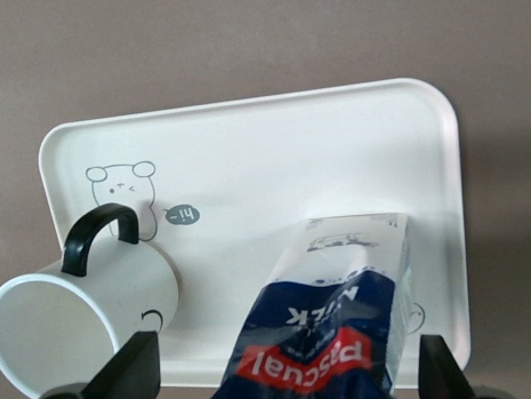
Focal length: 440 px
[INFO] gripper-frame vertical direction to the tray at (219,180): up
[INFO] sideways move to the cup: 18.4 centimeters left
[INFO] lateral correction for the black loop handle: left
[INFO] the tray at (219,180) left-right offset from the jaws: 6.2 centimeters left
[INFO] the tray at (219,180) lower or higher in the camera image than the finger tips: higher
